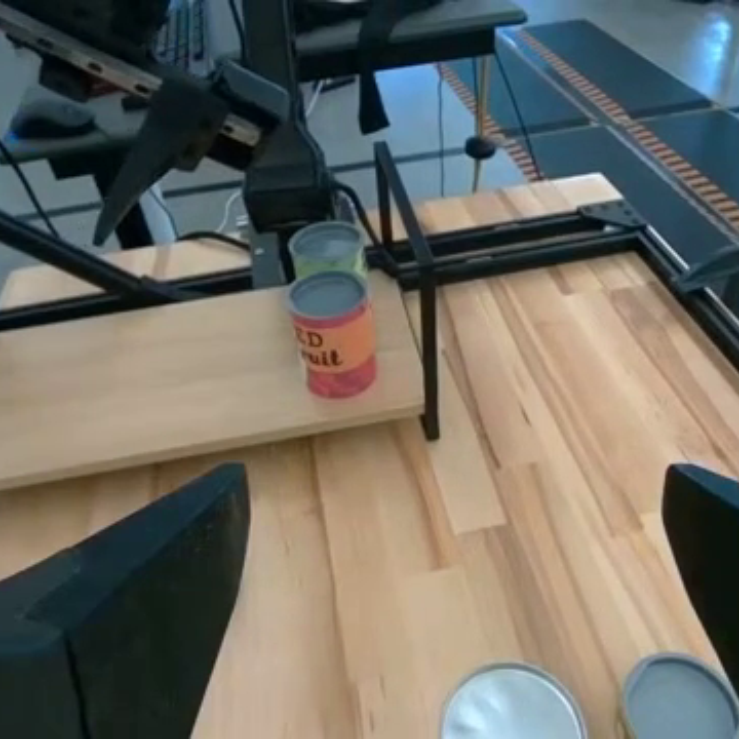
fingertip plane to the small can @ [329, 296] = 41.5 cm.
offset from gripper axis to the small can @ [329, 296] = Left by 6.8 cm and down by 7.0 cm.
